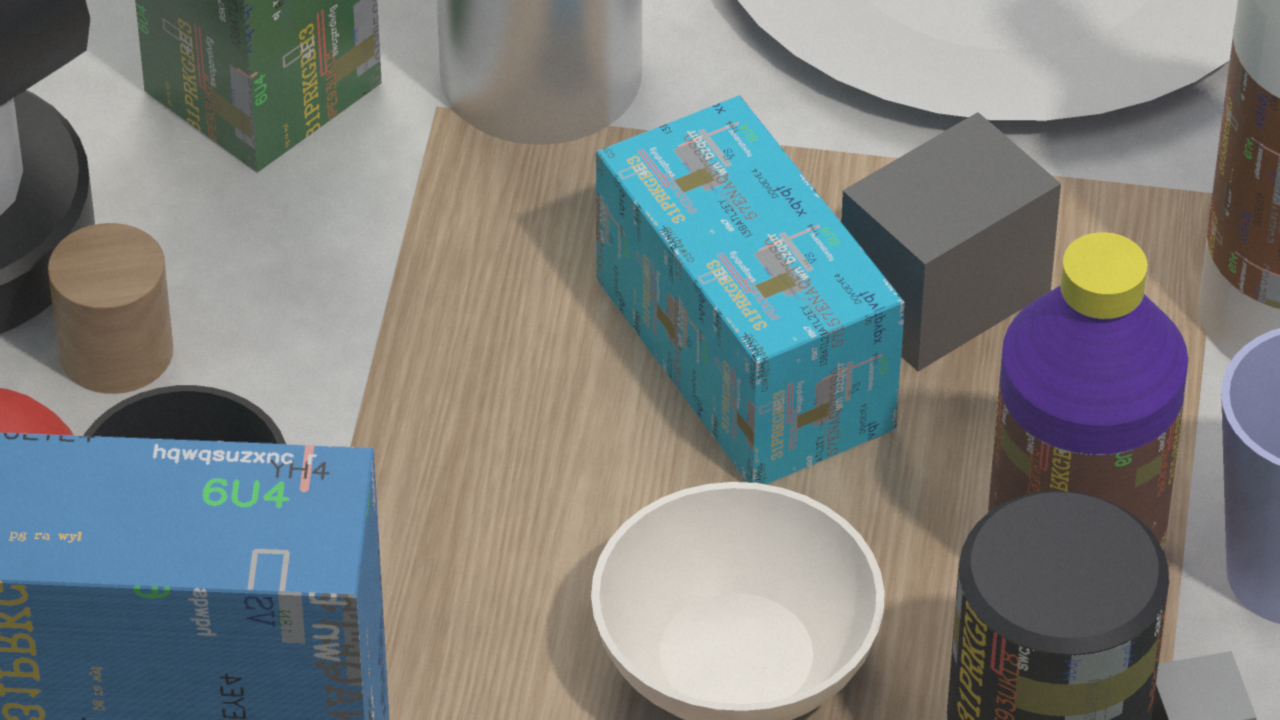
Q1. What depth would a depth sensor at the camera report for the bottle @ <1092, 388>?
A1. 1.76 m

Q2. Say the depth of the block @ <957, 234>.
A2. 1.90 m

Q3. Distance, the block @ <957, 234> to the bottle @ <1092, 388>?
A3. 0.15 m

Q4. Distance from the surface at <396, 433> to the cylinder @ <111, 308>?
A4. 0.12 m

